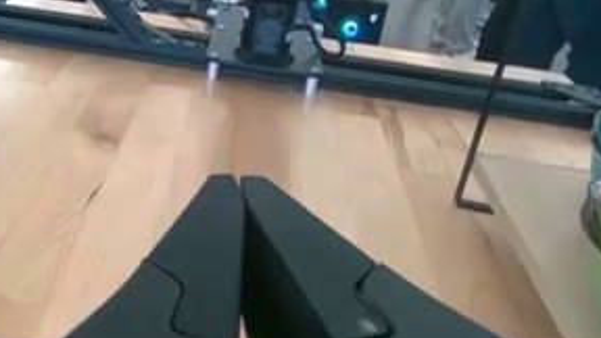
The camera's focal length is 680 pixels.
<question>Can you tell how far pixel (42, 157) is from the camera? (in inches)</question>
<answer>around 20.1 in</answer>
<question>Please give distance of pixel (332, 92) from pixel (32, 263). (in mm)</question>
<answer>around 425 mm</answer>
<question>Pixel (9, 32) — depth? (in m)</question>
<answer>around 0.729 m</answer>
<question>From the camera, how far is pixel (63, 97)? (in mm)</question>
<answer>around 618 mm</answer>
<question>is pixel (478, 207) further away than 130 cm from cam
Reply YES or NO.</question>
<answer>NO</answer>
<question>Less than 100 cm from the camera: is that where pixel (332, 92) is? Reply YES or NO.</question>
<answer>YES</answer>
